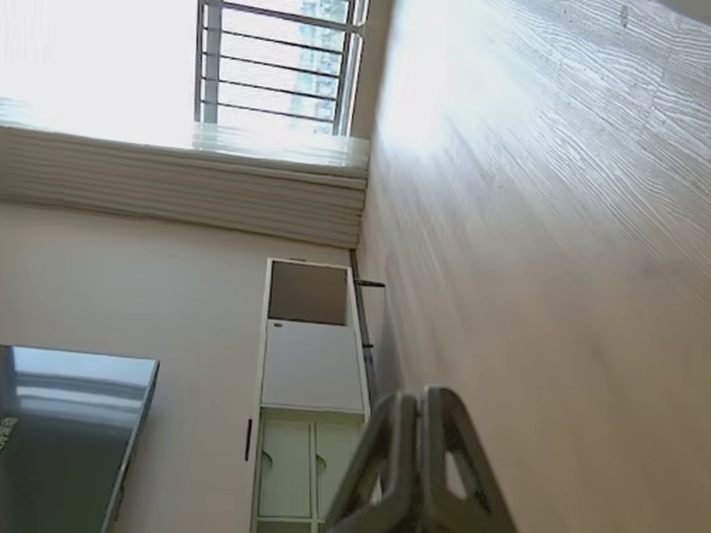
> Is the separation between the spot at x=57, y=315 and the camera under 4 meters? Reply YES or NO.
YES
> Straight-line distance, the spot at x=625, y=436 to the spot at x=607, y=520, in meters? Use a full sentence.
The spot at x=607, y=520 lies at a distance from the spot at x=625, y=436 of about 0.13 meters.
> Figure out whether the spot at x=607, y=520 or the spot at x=503, y=95 is nearer the camera. Use a full sentence.
Weighing the spot at x=503, y=95 against the spot at x=607, y=520 for camera distance, the nearer is the spot at x=607, y=520.
> The spot at x=174, y=334 or the spot at x=65, y=511, farther from camera? Use a full sentence.
Of the two, the spot at x=174, y=334 and the spot at x=65, y=511, the farther is the spot at x=174, y=334.
> Measured from the camera, is the spot at x=105, y=101 farther than the spot at x=625, y=436? Reply YES or NO.
YES
> What's the 3D distance the spot at x=503, y=95 to the spot at x=105, y=101, in meters? Use a full sentence.
The straight-line distance between the spot at x=503, y=95 and the spot at x=105, y=101 is 2.56 meters.
